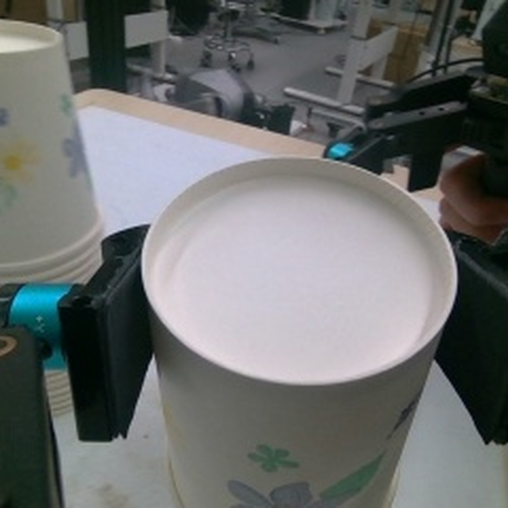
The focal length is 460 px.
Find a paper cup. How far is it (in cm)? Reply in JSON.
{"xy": [299, 269], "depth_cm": 8.9}
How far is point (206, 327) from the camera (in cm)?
8.0
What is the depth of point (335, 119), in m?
2.359
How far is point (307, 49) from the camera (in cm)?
387.7
